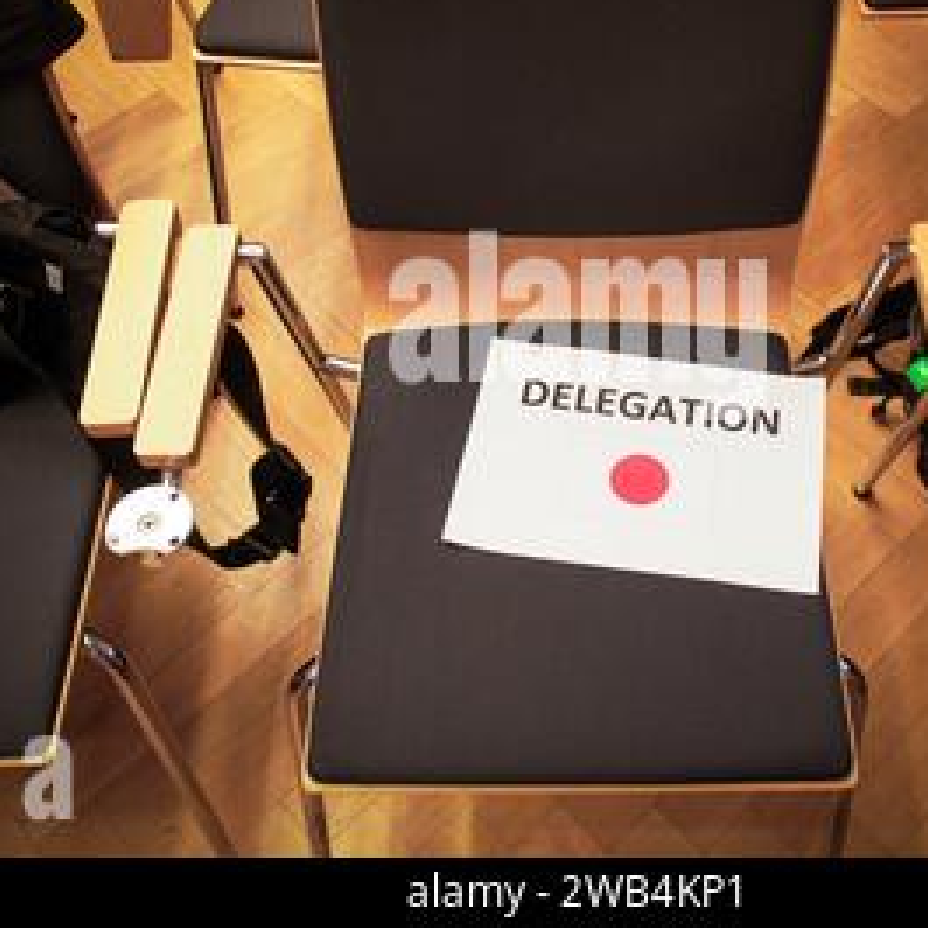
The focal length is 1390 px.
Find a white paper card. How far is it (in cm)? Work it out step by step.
Position in the image: (646, 467)
Endpoints: (467, 442), (821, 492)
Span in pixels = √((821 − 467)² + (492 − 442)²) = 358 px
Physical span ≈ 30.2 cm
Depth = focal length × physical span / span in pixels = 1390 × 30.2 / 358 = 117.3 cm
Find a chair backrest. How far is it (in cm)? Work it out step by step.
Position in the image: (583, 96)
Endpoints: (330, 68), (821, 124)
Span in pixels = √((821 − 330)² + (124 − 68)²) = 494 px
Physical span ≈ 40.0 cm
Depth = focal length × physical span / span in pixels = 1390 × 40.0 / 494 = 112.6 cm
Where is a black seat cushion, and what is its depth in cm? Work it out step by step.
Position in the image: (541, 635)
Endpoints: (337, 558), (849, 761)
Span in pixels = √((849 − 337)² + (761 − 558)²) = 551 px
Physical span ≈ 43.3 cm
Depth = focal length × physical span / span in pixels = 1390 × 43.3 / 551 = 109.2 cm
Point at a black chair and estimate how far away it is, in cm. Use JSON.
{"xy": [565, 173], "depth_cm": 119.3}
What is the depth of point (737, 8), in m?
1.08
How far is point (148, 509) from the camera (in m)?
1.04
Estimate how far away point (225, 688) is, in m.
1.50
